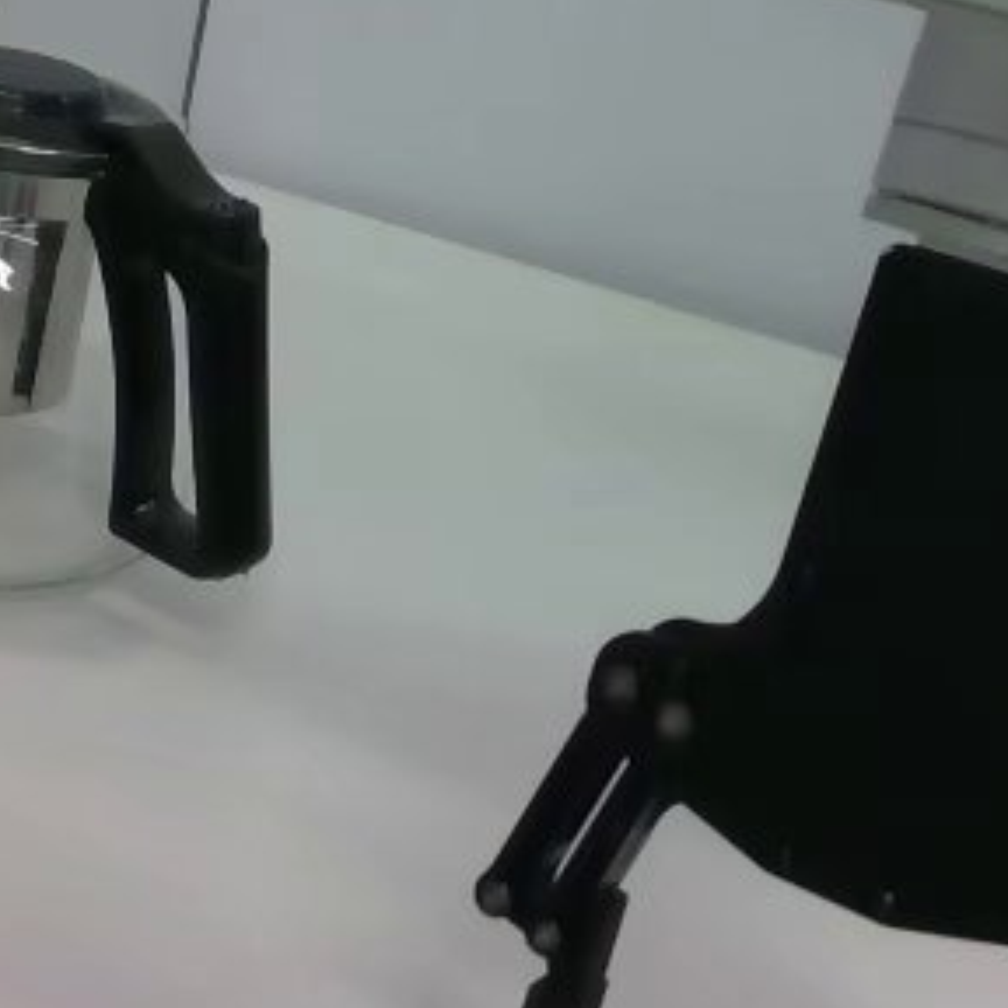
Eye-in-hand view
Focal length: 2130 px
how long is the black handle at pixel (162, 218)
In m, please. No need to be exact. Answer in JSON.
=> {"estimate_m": 0.11}
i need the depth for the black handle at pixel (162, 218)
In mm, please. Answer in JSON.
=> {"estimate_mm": 491}
